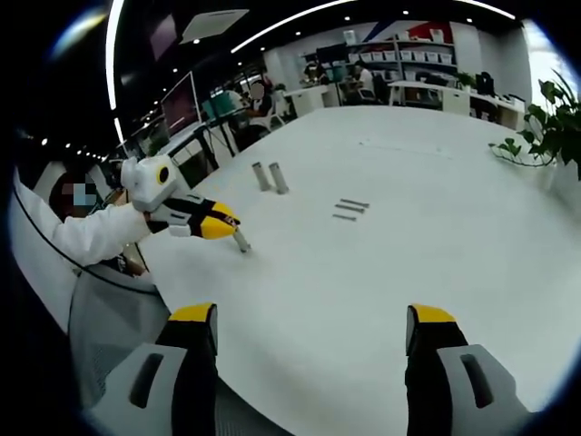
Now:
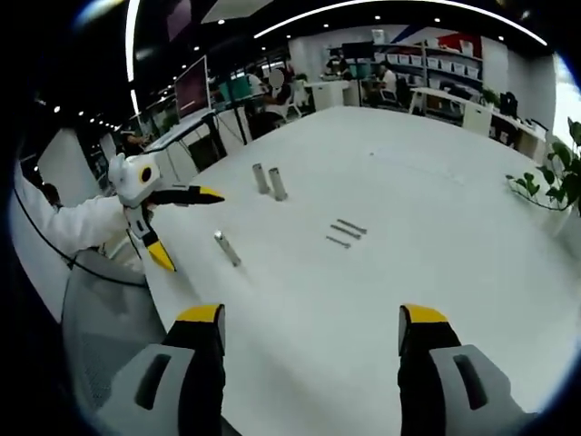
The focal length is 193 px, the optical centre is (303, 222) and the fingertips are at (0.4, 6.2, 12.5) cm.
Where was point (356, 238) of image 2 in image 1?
[360, 212]
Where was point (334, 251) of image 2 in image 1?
[342, 226]
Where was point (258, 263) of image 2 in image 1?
[268, 247]
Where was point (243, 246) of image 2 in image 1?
[252, 233]
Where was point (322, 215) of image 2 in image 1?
[325, 199]
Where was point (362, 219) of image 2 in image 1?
[363, 196]
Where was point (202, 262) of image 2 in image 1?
[211, 254]
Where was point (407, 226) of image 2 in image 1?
[404, 198]
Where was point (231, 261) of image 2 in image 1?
[240, 248]
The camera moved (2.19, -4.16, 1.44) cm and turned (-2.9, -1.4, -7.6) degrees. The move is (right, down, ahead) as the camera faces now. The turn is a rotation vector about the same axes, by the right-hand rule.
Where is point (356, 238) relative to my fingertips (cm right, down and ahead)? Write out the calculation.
Same point in image 1: (360, 212)
Lens distortion: small
With the camera's turn undone = (360, 212) rotated by (2.9, 1.4, 7.6) degrees = (367, 210)
Shift in y = 210 - 238 = -28 px
Pixels from centre = 210 - 222 = -12 px
Depth = (focal length · move down - pixels from centre · move ahead) / shift = (193 · (-4.16) - (-12) · 1.44) / (-28) = (-802.88 - (-17.28)) / (-28) = -785.6 / (-28) = 28.1 cm
Right of the camera ≈ 8.0 cm
Down from the camera ≈ 2.4 cm
Offset = (right, down, depth) - fingertips = (8.0, 2.4, 28.1) - (0.4, 6.2, 12.5) = (7.6, -3.8, 15.6) cm
Between the fingers? no
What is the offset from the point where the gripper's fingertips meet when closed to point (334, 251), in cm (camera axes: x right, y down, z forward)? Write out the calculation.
Same point in image 1: (342, 226)
Lens distortion: small
With the camera's turn undone = (342, 226) rotated by (2.9, 1.4, 7.6) degrees = (347, 222)
Shift in y = 222 - 251 = -29 px
Pixels from centre = 222 - 222 = 0 px
Depth = (focal length · move down - pixels from centre · move ahead) / shift = (193 · (-4.16) - 0 · 1.44) / (-29) = (-802.88 - 0) / (-29) = -802.88 / (-29) = 27.7 cm
Right of the camera ≈ 4.6 cm
Down from the camera ≈ 4.3 cm
Offset = (right, down, depth) - fingertips = (4.6, 4.3, 27.7) - (0.4, 6.2, 12.5) = (4.2, -1.9, 15.2) cm
Between the fingers? no
